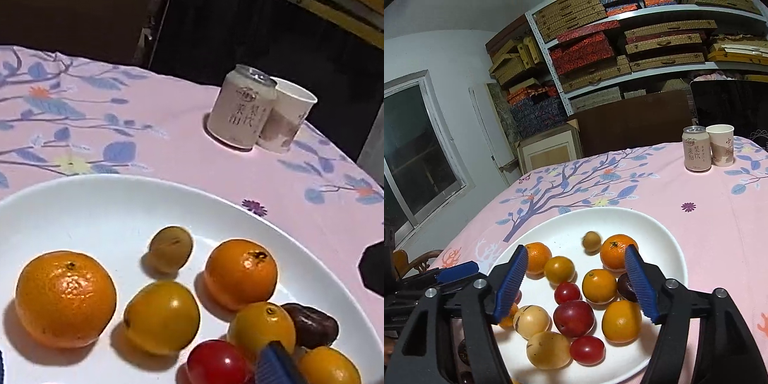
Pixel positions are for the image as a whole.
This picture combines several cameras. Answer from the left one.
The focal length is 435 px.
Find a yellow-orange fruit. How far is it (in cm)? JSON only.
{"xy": [162, 316], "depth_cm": 20.0}
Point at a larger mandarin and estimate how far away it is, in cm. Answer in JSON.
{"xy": [66, 298], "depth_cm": 18.6}
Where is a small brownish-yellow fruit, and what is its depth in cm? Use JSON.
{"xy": [171, 249], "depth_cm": 26.1}
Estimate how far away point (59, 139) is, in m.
0.39
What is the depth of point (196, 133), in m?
0.49
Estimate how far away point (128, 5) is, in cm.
118.0
